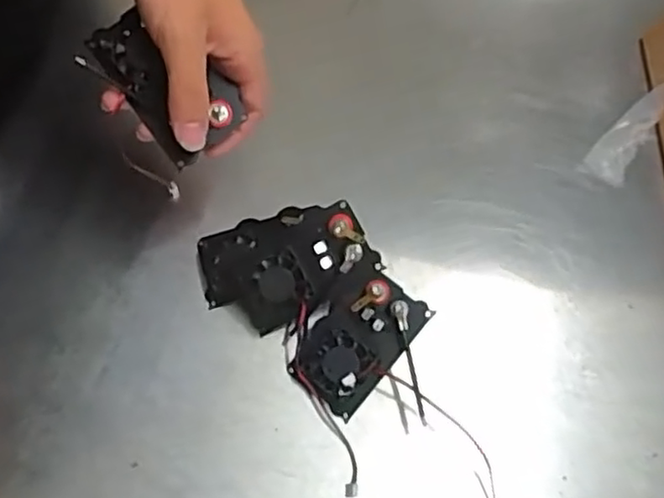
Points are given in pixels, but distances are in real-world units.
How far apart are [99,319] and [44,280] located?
0.166 feet

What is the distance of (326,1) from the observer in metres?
0.634

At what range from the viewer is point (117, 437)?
0.408m

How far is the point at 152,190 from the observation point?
1.578ft

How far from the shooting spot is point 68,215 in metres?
0.470

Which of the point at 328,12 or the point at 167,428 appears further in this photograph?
the point at 328,12

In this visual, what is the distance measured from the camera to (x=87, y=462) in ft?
1.310

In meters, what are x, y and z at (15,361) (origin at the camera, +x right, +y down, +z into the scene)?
(-0.210, 0.075, 0.422)

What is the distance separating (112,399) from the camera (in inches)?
16.46

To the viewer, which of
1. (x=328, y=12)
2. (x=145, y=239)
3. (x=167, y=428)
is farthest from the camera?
(x=328, y=12)

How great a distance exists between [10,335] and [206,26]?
0.243 meters

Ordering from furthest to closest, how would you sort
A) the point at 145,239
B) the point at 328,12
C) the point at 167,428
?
the point at 328,12, the point at 145,239, the point at 167,428

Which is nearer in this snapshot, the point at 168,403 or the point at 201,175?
the point at 168,403

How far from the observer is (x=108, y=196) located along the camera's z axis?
47.8 cm

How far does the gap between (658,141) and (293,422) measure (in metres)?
0.357

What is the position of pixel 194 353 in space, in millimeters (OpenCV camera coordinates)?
(-93, 71, 440)

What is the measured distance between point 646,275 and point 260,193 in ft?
1.149

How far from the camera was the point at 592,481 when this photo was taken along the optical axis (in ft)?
1.378

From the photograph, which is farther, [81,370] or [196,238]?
[196,238]

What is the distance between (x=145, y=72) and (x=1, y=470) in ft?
0.855

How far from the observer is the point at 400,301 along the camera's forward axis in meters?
0.437

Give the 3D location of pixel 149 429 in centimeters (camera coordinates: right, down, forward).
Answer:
(-11.7, 11.6, 41.2)

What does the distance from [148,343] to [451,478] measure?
0.712ft
